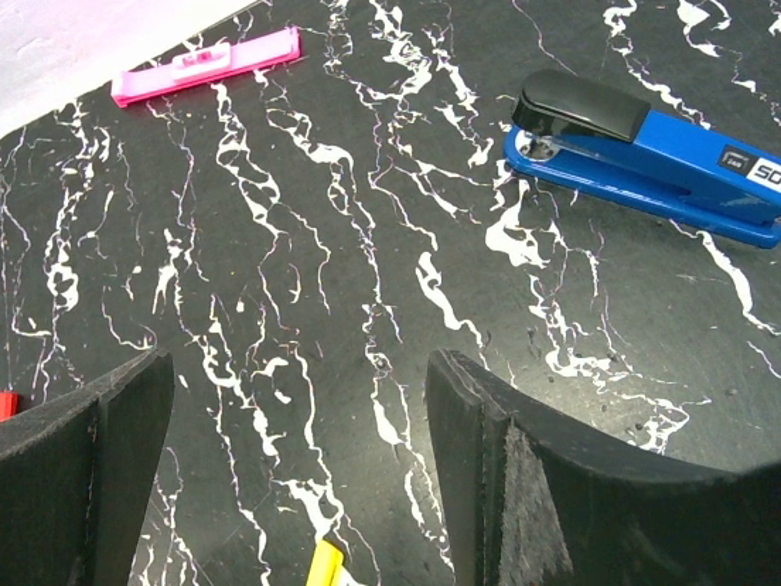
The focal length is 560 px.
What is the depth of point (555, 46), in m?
0.365
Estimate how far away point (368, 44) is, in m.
0.411
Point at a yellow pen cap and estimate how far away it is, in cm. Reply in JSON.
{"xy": [321, 583], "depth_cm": 28.2}
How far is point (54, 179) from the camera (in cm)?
45.5
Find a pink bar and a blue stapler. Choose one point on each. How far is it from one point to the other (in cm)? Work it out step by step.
Pink bar: at (208, 67), depth ≈ 43.4 cm
Blue stapler: at (647, 157), depth ≈ 27.9 cm
Gap across the image ≈ 27.8 cm
Depth gap = 43.4 − 27.9 = 15.5 cm
Straight-line distance = √(gap across the image² + depth gap²) = √(27.8² + 15.5²) = 31.8 cm
